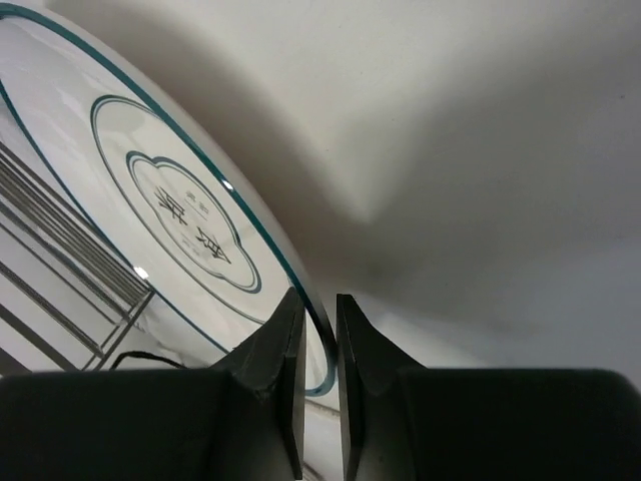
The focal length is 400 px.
Operator: Is it the case that pixel (490, 346) lies farther from the camera than pixel (622, 86)? Answer yes or no.
Robot: yes
Operator: Is it the case that pixel (587, 388) lies farther from the camera than pixel (529, 219)? Answer yes or no.
Robot: no
Operator: Pixel (513, 228) is how far from the camera? A rough figure will do.
Robot: 0.09 m
Operator: Camera-to-pixel (559, 233) range? A rough figure will do.
Robot: 0.09 m
Operator: What distance is pixel (371, 132) from the camera at? A rough figure will do.
Robot: 0.10 m
Operator: how far is it pixel (490, 346) to pixel (587, 388)
A rough figure will do.
Robot: 0.10 m
